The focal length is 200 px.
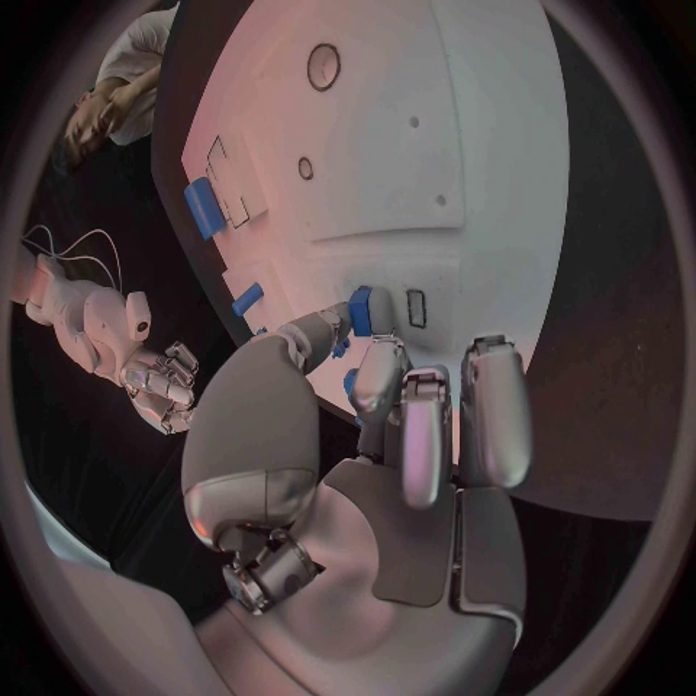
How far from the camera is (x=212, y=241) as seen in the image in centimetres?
25.8

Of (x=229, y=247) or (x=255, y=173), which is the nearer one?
(x=255, y=173)

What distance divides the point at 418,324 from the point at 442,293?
0.027 metres

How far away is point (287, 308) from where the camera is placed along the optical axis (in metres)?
0.223

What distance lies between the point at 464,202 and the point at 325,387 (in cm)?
27.9

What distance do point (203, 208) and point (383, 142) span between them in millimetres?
203

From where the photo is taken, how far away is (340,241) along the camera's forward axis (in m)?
0.132

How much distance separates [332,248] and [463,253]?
0.089 meters

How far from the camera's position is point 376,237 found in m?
0.115

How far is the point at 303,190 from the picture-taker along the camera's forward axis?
0.116m

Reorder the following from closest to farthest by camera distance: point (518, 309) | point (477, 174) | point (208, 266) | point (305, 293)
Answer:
point (477, 174) < point (518, 309) < point (305, 293) < point (208, 266)

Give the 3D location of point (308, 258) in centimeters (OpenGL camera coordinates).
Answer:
(-3.6, 6.1, -15.9)

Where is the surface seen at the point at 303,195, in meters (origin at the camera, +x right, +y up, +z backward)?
(-0.032, 0.085, -0.118)

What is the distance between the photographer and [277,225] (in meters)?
0.155

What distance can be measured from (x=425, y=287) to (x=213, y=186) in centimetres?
23.3

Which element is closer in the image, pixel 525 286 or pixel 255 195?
pixel 525 286

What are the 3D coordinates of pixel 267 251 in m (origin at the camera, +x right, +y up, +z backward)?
(-0.086, 0.081, -0.185)

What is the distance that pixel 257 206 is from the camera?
14.1cm

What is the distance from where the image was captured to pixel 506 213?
67 mm

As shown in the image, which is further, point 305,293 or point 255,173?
point 305,293

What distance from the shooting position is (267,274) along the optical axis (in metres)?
0.205

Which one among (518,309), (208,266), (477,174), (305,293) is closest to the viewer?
(477,174)

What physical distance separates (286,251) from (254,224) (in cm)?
4.8
